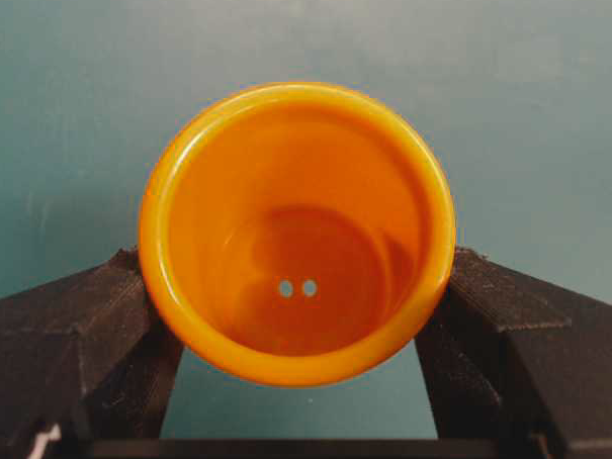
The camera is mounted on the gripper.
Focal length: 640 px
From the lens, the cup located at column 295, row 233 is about 15.6cm away.
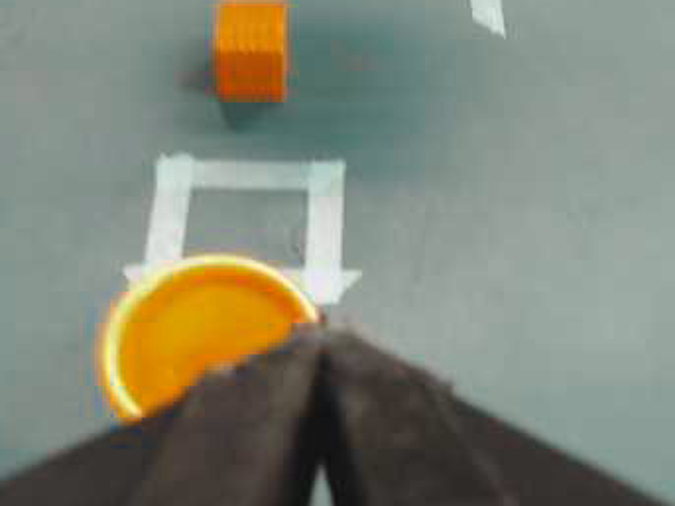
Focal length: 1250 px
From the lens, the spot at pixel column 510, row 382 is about 37.1cm away.
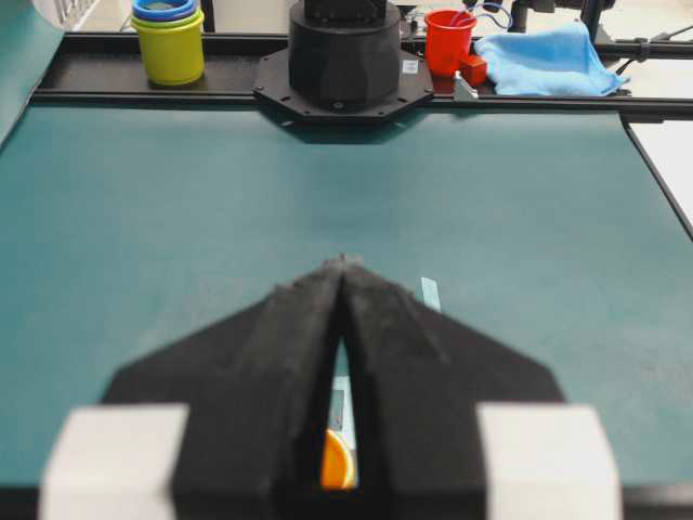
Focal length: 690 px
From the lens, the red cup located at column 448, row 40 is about 73.8cm away.
